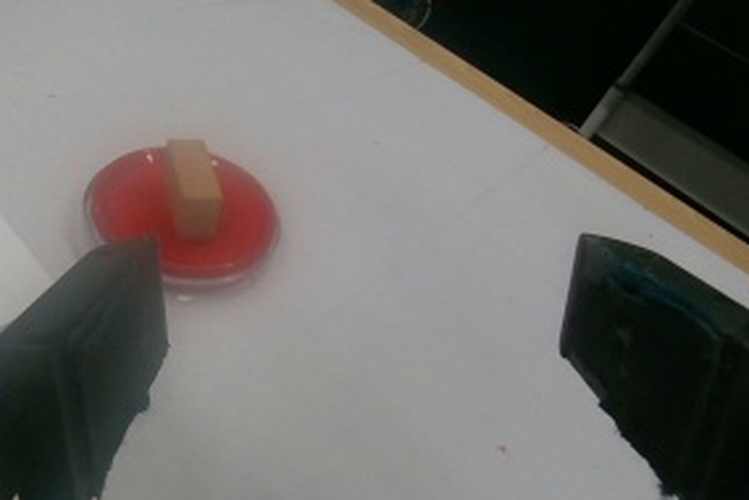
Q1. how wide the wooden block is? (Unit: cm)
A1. 1.9 cm

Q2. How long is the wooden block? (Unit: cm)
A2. 3.9 cm

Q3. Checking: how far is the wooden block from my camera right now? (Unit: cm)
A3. 21.4 cm

